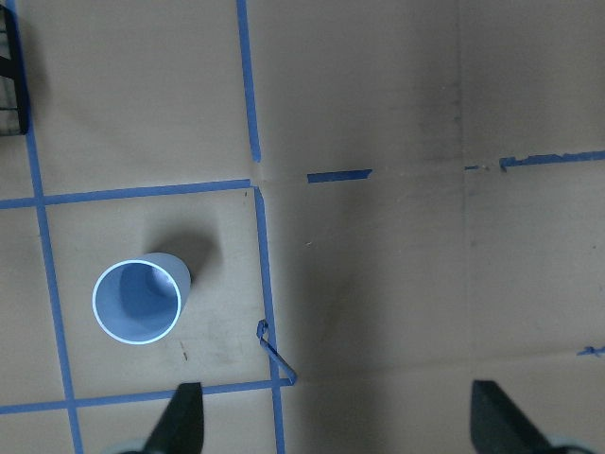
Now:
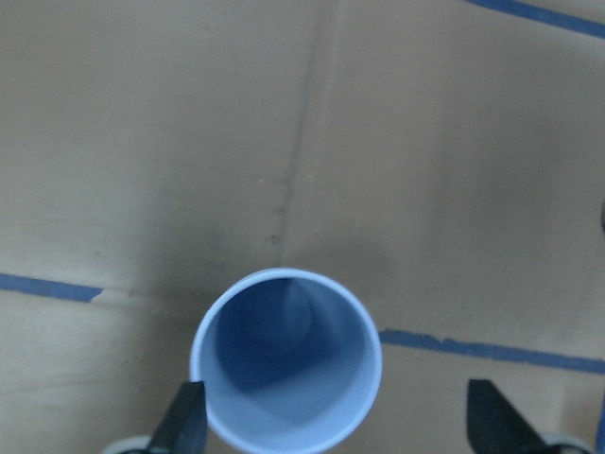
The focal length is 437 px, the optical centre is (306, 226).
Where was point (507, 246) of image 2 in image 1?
[592, 90]
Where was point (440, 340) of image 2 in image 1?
[561, 155]
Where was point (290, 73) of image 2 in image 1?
[448, 19]
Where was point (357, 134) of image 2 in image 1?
[493, 45]
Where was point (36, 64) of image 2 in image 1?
[310, 53]
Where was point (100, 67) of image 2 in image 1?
[344, 45]
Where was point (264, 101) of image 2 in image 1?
[436, 40]
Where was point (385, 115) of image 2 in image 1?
[506, 30]
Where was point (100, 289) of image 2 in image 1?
[371, 169]
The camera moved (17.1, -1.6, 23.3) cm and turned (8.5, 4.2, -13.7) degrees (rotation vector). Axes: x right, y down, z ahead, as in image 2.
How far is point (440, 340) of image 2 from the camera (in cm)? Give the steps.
In image 1: (561, 155)
Lens distortion: small
With the camera's turn undone = (561, 155) rotated by (-8.5, -4.2, 13.7) degrees = (521, 277)
Disparity in x = 521 - 440 = 81 px
Pixels from centre = 521 - 306 = 215 px
Depth = (focal length · move right - pixels from centre · move ahead) / disparity = (437 · 17.1 - 215 · 23.3) / 81 = (7472.7 - 5009.5) / 81 = 2463.2 / 81 = 30.4 cm
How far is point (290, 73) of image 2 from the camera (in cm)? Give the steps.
In image 1: (448, 19)
Lens distortion: small
With the camera's turn undone = (448, 19) rotated by (-8.5, -4.2, 13.7) degrees = (441, 129)
Disparity in x = 441 - 290 = 151 px
Pixels from centre = 441 - 306 = 135 px
Depth = (focal length · move right - pixels from centre · move ahead) / disparity = (437 · 17.1 - 135 · 23.3) / 151 = (7472.7 - 3145.5) / 151 = 4327.2 / 151 = 28.7 cm
